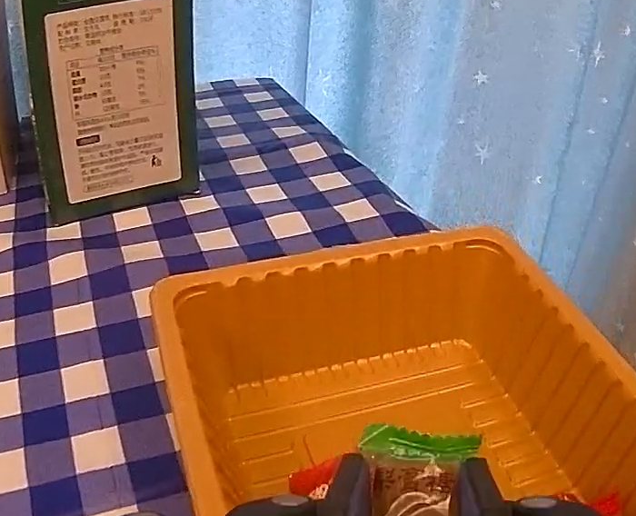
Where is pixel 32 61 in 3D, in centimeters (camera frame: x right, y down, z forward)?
(-20.7, -14.1, 44.3)

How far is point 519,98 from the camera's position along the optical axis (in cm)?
87.3

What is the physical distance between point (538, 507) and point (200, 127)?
2.047ft

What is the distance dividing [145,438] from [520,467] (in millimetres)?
203

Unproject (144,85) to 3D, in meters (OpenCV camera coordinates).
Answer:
(-0.133, -0.130, 0.491)

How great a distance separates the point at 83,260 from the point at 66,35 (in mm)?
162

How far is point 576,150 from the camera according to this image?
947 millimetres

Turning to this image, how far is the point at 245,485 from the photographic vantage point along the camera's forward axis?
324mm

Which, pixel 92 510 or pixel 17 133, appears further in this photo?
pixel 17 133

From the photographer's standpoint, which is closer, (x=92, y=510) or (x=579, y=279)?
(x=92, y=510)

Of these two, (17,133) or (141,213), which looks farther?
(17,133)

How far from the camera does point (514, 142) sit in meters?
0.908

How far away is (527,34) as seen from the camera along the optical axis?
821 millimetres

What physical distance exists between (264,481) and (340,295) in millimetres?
114

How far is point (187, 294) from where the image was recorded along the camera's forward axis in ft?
1.171

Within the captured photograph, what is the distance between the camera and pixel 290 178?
58.6 cm

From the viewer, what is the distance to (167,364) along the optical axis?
0.308m
